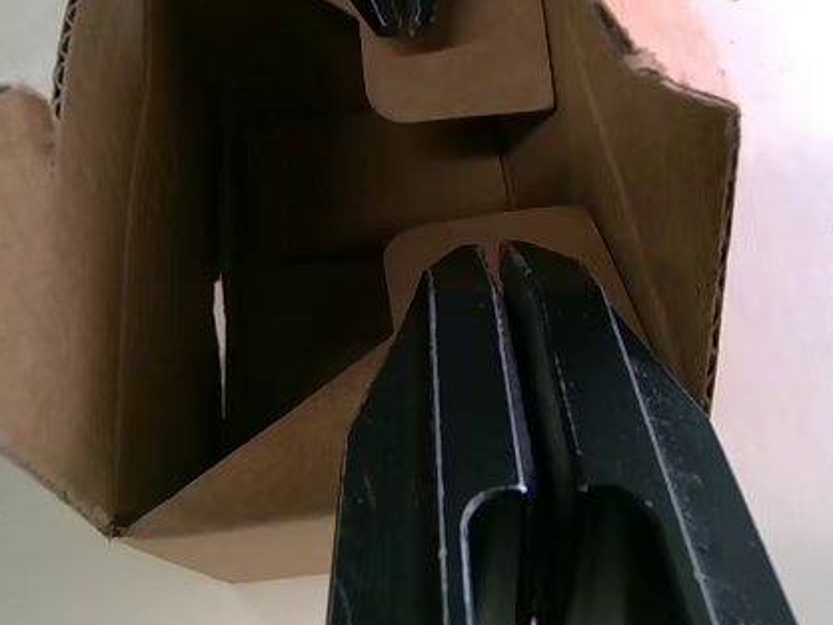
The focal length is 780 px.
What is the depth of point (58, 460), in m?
0.071
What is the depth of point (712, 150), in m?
0.071
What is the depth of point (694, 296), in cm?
8.2
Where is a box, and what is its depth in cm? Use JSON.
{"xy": [232, 138], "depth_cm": 16.4}
